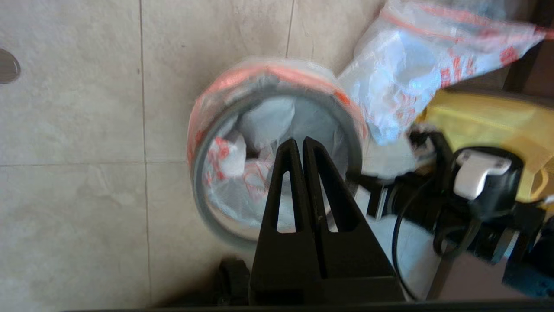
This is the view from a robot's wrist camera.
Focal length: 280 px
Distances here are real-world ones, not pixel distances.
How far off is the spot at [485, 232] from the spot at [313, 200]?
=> Roughly 32.2 centimetres.
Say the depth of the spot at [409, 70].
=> About 61.8 centimetres from the camera.
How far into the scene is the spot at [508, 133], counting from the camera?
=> Roughly 64.4 centimetres.
